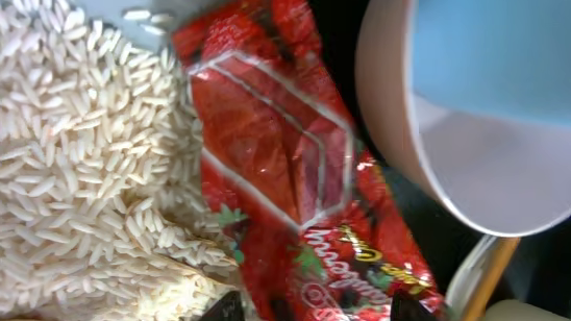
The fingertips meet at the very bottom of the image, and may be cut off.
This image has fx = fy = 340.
Q1. Does the rice sit on the left-hand side of the gripper in this picture? Return JSON.
A1. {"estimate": true}

Q2. Measured only along the gripper's pointing direction, how far away from the fingertips is the rice? Give it in inches. Return JSON.
A2. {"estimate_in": 0.4}

Q3. What is the current distance between the fingertips and the red-and-white wrapper? Give it in inches. Return JSON.
A3. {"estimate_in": 1.4}

